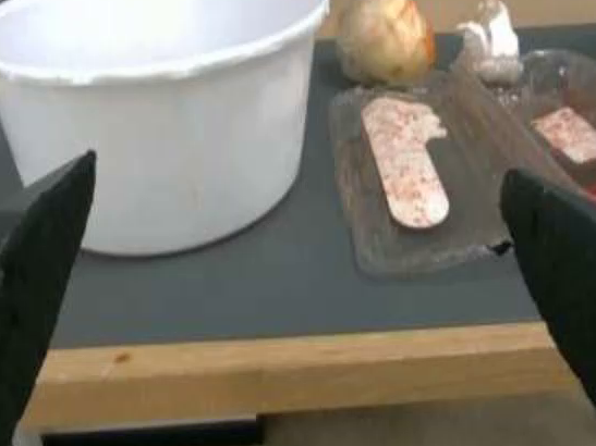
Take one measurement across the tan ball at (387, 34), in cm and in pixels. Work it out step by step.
Real size ≈ 8.7 cm
Edges: (337, 34), (434, 34)
Apparent size = 434 - 337 = 97 px
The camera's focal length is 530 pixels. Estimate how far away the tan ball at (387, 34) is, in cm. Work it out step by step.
Depth = focal length × real size / apparent size = 530 × 8.7 / 97 = 47.5 cm
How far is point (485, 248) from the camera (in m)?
0.292
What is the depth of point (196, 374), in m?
0.245
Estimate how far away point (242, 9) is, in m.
0.407
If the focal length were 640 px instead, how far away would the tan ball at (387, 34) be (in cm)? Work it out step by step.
Depth = focal length × real size / apparent size = 640 × 8.7 / 97 = 57.4 cm
